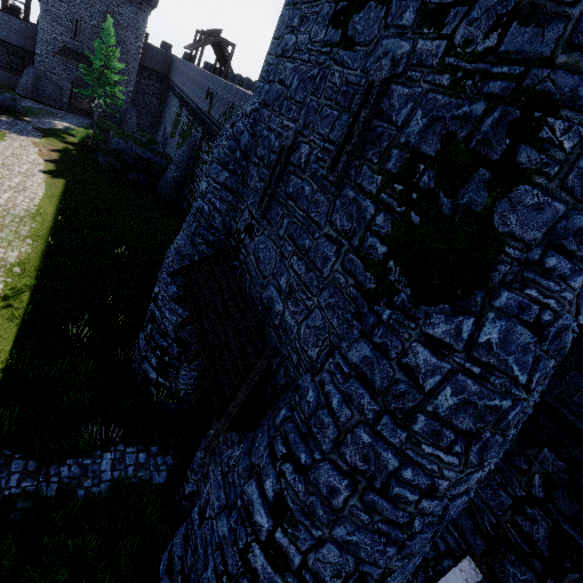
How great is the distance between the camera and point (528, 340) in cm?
413

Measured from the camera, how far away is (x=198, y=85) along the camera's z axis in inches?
1179

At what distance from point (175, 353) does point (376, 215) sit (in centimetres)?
930

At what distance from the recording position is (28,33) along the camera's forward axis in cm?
4000

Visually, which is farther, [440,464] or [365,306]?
[365,306]

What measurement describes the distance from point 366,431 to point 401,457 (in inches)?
20.5

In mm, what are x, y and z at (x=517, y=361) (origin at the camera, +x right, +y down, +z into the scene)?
(2507, 777, 4107)

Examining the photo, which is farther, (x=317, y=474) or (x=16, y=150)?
(x=16, y=150)

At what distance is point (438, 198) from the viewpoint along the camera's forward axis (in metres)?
4.65

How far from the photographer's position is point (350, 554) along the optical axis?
203 inches

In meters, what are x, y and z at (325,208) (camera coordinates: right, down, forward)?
(0.63, -1.54, 6.77)

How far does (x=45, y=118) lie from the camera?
3542 centimetres

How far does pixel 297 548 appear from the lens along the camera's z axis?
215 inches

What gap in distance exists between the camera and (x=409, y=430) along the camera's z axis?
4.62 metres

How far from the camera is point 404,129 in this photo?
535cm

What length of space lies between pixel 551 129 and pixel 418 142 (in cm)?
169

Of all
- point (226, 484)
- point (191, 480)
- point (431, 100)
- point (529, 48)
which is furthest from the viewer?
point (191, 480)

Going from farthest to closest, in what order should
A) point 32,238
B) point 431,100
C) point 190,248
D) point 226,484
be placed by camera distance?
point 32,238 → point 190,248 → point 226,484 → point 431,100

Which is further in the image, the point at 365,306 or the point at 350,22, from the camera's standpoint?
the point at 350,22

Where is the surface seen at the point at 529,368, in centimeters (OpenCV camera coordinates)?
(266, 86, 413)

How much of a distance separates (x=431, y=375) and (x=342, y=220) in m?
3.03

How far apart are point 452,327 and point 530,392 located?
1141 millimetres

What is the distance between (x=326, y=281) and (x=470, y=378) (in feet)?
9.37
